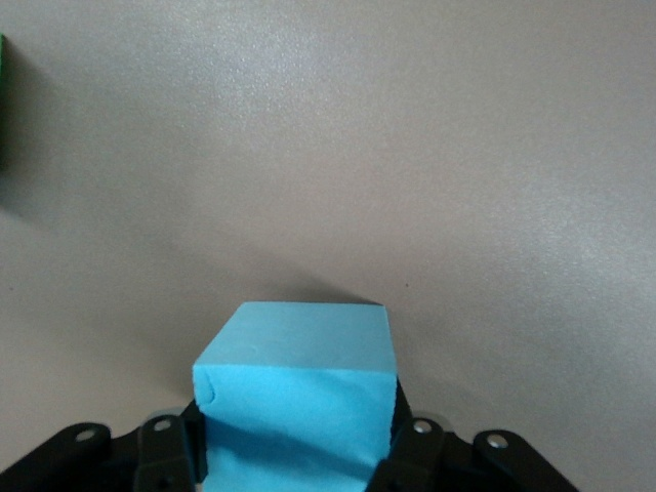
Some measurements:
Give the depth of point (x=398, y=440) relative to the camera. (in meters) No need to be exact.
About 0.11 m

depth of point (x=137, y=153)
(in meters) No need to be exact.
About 0.17 m

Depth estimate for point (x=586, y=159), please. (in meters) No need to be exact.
About 0.15 m

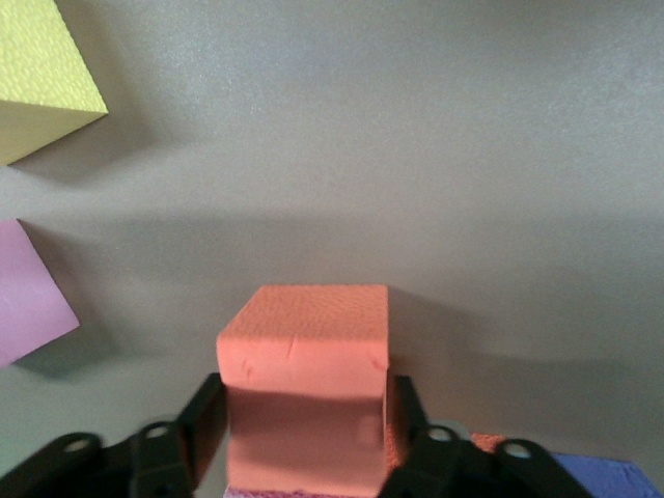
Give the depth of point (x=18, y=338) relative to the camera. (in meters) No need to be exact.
About 0.18 m

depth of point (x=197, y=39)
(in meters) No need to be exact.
About 0.17 m

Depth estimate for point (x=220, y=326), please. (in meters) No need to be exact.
About 0.20 m

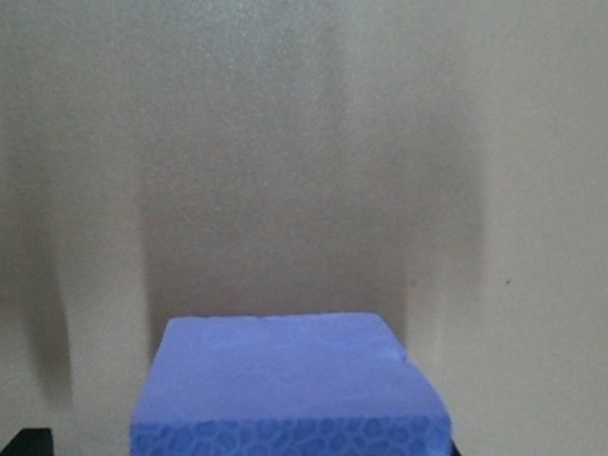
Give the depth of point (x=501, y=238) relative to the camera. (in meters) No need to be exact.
About 0.17 m

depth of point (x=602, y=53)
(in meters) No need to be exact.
About 0.17 m

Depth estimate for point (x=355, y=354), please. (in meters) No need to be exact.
About 0.14 m

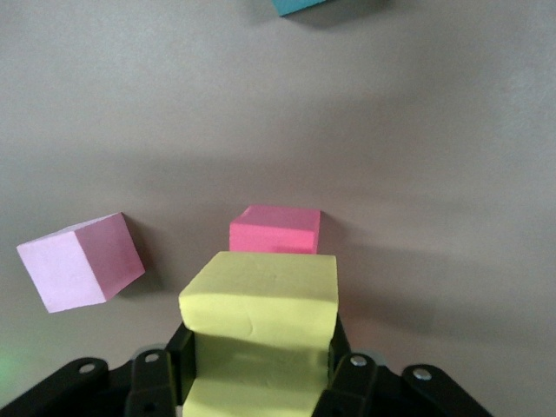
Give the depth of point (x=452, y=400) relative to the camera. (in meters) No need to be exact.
About 0.09 m

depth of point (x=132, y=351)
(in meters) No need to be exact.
About 0.35 m

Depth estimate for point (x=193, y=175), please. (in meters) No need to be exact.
About 0.29 m

